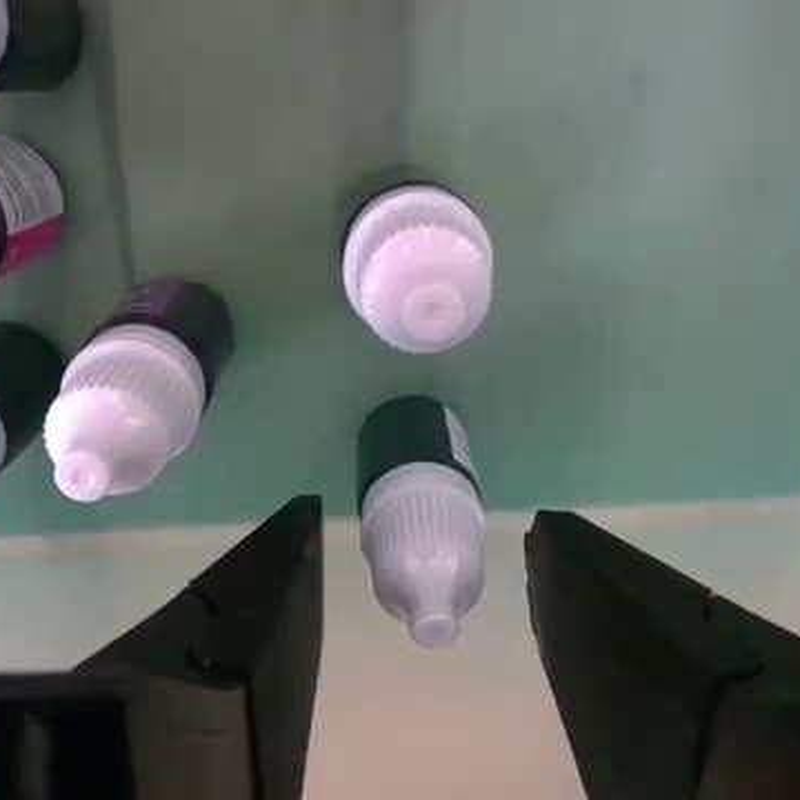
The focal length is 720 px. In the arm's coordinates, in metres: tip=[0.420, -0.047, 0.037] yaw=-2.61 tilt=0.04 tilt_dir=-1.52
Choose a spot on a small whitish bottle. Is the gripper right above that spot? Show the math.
Small whitish bottle: pixel (143, 376)
Going straight down, the gripper lands at: (435, 531)
Offset right in the picture ≈ -0.037 m
Offset up in the picture ≈ 0.029 m
Picture right, in the arm's axes = (cos(yaw), sin(yaw)) = (cos(-2.61), sin(-2.61)) = (-0.862, -0.507)
Picture up, in the arm's axes = (-sin(yaw), cos(yaw)) = (0.507, -0.862)
Move = offset right × picture right + offset up × picture up = -0.037 × (-0.862, -0.507) + 0.029 × (0.507, -0.862) = (0.047, -0.006) m
New position = tip + move = (0.420, -0.047) + (0.047, -0.006) = (0.467, -0.053) m
Distance to move = √(0.047² + (-0.006)²) = 0.047 m
Lined up (within 0.02 m)? 0.047 ≥ 0.02, so no
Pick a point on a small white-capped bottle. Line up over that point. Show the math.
Small white-capped bottle: pixel (418, 490)
Going straight down, the gripper lands at: (435, 531)
Offset right in the picture ≈ -0.004 m
Offset up in the picture ≈ 0.011 m
Picture right, in the arm's axes = (cos(yaw), sin(yaw)) = (cos(-2.61), sin(-2.61)) = (-0.862, -0.507)
Picture up, in the arm's axes = (-sin(yaw), cos(yaw)) = (0.507, -0.862)
Move = offset right × picture right + offset up × picture up = -0.004 × (-0.862, -0.507) + 0.011 × (0.507, -0.862) = (0.009, -0.007) m
New position = tip + move = (0.420, -0.047) + (0.009, -0.007) = (0.429, -0.054) m
Distance to move = √(0.009² + (-0.007)²) = 0.011 m
Lined up before moving (within 0.02 m)? 0.011 < 0.02, so yes
